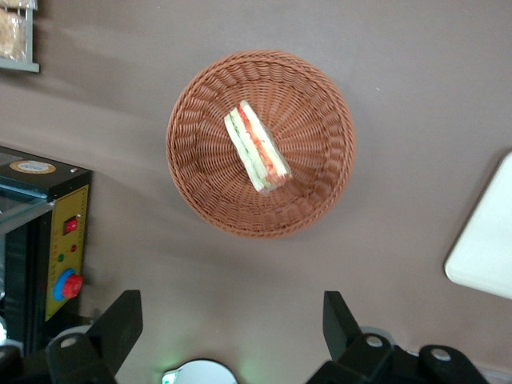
> The red button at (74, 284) won't move. To reach it, does the round reddish-brown basket at (299, 104) go up or down in the image?
down
> Is the round reddish-brown basket at (299, 104) too wide for the jaws at an opening of 0.1 metres? Reply YES or NO.
YES
> Is the red button sitting left or right of the round reddish-brown basket at (299, 104) in the photo?
left
